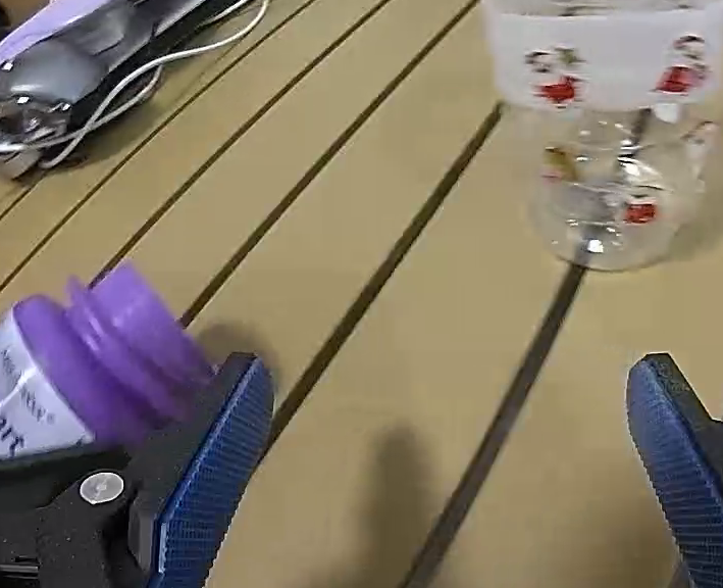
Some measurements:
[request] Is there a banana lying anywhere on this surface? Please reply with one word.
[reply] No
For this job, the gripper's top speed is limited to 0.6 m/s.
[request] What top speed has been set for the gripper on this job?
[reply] The gripper's top speed is set to 0.6 m/s.
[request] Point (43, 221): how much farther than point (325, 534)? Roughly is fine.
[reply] Roughly 14 cm farther from the camera.
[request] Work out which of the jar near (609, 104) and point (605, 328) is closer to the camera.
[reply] The jar near (609, 104) sits closer.
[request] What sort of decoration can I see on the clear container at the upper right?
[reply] It has small, mostly red printed figures scattered over it.
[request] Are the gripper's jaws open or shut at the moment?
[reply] They are open.
